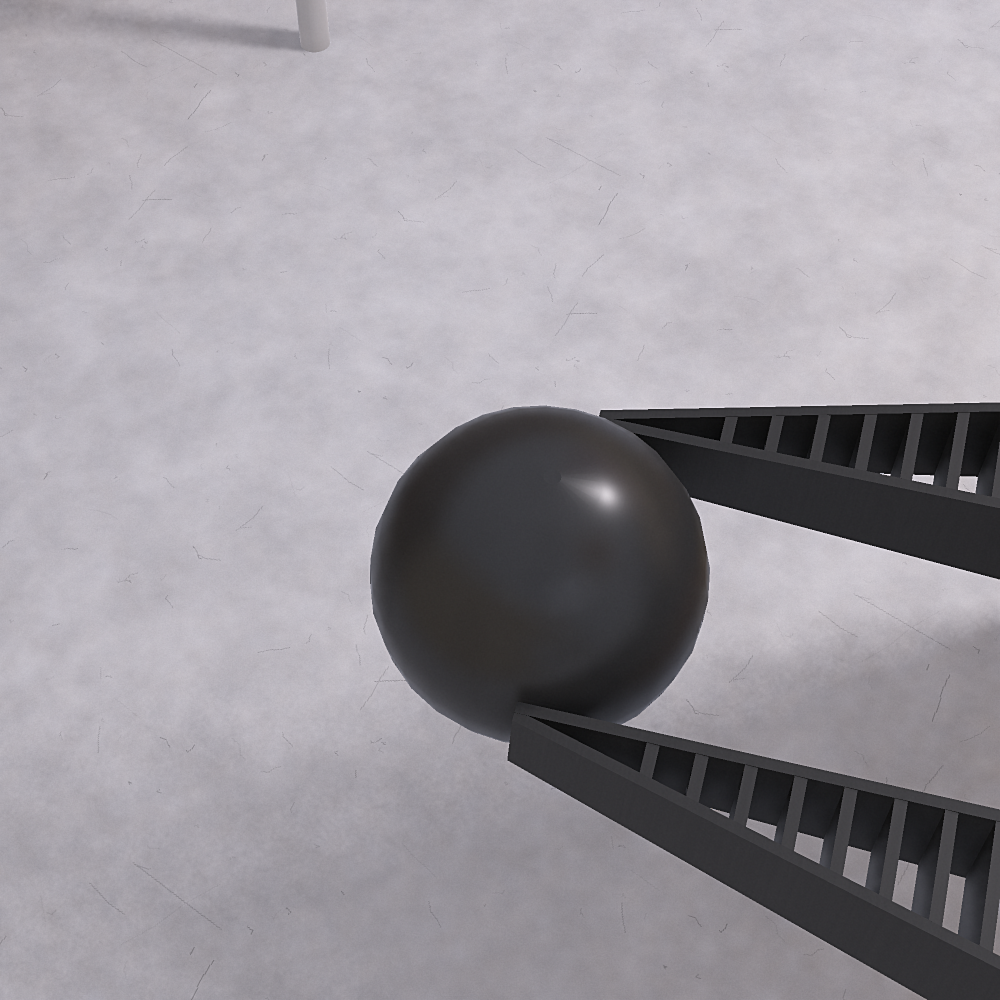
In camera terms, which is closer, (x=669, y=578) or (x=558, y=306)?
(x=669, y=578)

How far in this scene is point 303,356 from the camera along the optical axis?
1.788 metres

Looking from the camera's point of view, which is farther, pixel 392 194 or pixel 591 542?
pixel 392 194

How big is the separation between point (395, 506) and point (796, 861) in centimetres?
10.1

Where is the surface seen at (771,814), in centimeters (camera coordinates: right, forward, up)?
(5.1, 40.9, -5.9)

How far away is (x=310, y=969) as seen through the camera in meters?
1.436

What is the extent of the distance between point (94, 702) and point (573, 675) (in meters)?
1.217

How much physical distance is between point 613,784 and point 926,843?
0.059m

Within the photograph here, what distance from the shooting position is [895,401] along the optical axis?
174.4 centimetres

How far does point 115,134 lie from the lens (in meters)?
1.966

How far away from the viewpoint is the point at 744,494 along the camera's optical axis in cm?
44.8

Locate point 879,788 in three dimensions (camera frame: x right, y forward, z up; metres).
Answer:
(0.069, 0.394, -0.052)

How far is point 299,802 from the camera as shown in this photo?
1517mm

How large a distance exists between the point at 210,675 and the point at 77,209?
1.708 feet

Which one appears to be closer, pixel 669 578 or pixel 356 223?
pixel 669 578

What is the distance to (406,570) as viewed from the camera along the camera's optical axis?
0.408 m

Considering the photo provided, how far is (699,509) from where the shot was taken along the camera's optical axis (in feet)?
5.502
